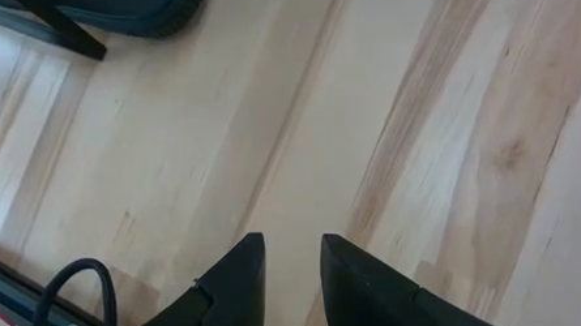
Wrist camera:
- pixel (409, 31) camera distance (cm): 25.1
- pixel (16, 102) camera distance (cm): 29.1
- depth reading for pixel (526, 146) (cm): 23.0
- pixel (183, 304) camera depth (cm): 6.6
- range to pixel (286, 187) (cm): 24.7
